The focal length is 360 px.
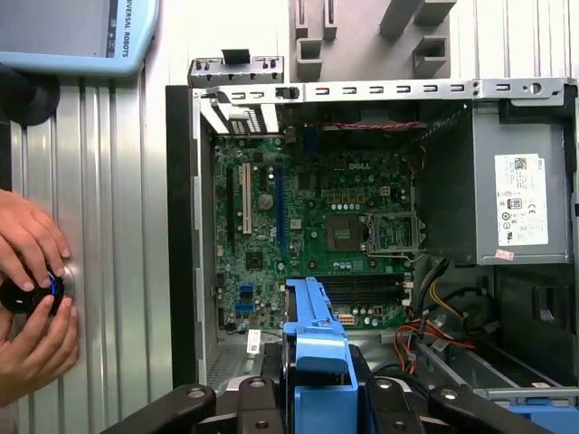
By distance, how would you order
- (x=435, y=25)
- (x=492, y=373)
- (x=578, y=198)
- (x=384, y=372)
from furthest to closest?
(x=435, y=25) > (x=384, y=372) > (x=492, y=373) > (x=578, y=198)

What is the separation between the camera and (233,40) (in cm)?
46.8

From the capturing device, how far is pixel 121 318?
465mm

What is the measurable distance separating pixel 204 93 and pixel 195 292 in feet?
0.54

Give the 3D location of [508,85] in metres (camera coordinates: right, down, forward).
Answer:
(0.179, -0.112, 0.289)

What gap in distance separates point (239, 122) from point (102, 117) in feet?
0.69

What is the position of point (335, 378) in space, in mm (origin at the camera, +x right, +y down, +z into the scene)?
(15, 53, 120)

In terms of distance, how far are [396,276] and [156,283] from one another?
0.31 meters

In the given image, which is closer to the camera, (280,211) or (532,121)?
(532,121)

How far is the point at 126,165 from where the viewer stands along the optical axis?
1.531 feet

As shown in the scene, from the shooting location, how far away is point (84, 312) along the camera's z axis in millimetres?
465

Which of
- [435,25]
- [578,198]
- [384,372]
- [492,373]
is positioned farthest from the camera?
[435,25]

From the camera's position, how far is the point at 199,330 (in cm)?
29.5

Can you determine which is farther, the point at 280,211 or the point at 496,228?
the point at 280,211

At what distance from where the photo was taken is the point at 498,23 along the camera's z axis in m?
0.47

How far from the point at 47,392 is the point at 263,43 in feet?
1.77

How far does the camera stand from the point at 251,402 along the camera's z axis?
97 mm

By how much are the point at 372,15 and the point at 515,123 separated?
0.25 metres

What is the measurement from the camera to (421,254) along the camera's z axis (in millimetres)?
449

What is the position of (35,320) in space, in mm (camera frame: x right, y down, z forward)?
(-298, 116, 414)

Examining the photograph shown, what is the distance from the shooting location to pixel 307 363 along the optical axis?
117 mm

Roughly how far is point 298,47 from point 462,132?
0.708 feet

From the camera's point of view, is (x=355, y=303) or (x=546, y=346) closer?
(x=546, y=346)
